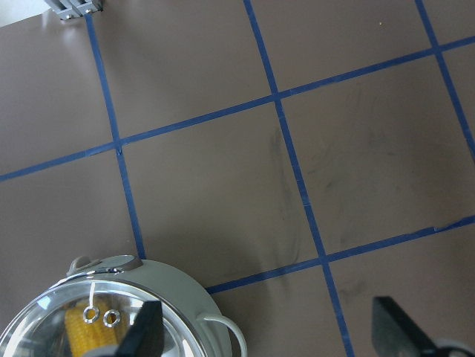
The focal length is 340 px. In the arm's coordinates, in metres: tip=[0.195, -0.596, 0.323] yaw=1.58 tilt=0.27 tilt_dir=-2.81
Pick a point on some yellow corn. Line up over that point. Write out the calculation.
Yellow corn: at (86, 338)
Going straight down, the gripper lands at: (269, 257)
Gap right in the picture ~ -0.215 m
Gap up in the picture ~ -0.085 m
Picture right, in the arm's axes = (cos(yaw), sin(yaw)) = (cos(1.58), sin(1.58)) = (-0.009, 1.000)
Picture up, in the arm's axes = (-sin(yaw), cos(yaw)) = (-1.000, -0.009)
Move = gap right * picture right + gap up * picture up = -0.215 * (-0.009, 1.000) + (-0.085) * (-1.000, -0.009) = (0.087, -0.214) m
Target = tip + move = (0.195, -0.596) + (0.087, -0.214) = (0.282, -0.810) m
Distance to move = sqrt(0.087**2 + (-0.214)**2) = 0.231 m
Lined up before moving (within 0.02 m)? 0.231 >= 0.02, so no
